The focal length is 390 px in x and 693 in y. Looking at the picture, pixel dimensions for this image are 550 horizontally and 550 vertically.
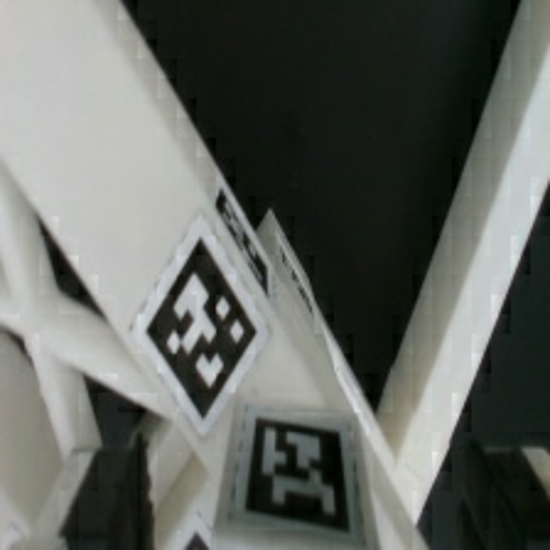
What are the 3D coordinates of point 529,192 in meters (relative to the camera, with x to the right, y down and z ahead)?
(0.113, -0.020, 0.176)

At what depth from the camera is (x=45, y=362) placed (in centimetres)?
10.3

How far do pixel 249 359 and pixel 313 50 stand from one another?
0.114 m

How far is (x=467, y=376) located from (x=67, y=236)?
0.172 meters

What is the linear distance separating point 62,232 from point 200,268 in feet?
0.102

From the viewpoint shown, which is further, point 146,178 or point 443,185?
point 443,185

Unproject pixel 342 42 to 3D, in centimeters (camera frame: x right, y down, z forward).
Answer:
(3.0, -6.1, 18.5)

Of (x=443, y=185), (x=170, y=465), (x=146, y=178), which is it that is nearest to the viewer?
(x=146, y=178)

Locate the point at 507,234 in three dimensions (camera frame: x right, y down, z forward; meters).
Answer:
(0.104, -0.009, 0.178)

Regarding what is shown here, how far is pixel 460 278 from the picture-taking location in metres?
0.184

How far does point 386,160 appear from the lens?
19.6 cm

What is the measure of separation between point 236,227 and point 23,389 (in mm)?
67

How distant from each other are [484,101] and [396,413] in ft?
0.327

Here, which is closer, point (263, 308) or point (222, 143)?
point (263, 308)

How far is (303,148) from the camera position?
19.1 cm

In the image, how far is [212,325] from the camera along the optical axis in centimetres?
9.6

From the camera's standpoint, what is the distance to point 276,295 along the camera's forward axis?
10.6 centimetres

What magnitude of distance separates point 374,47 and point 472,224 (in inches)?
2.63

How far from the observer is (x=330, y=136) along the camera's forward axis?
0.191m

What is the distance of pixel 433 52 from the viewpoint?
0.623 ft

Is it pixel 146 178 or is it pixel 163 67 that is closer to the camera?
pixel 146 178

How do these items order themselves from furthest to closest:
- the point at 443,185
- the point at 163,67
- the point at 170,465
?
the point at 443,185, the point at 163,67, the point at 170,465

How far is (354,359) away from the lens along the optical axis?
212 millimetres
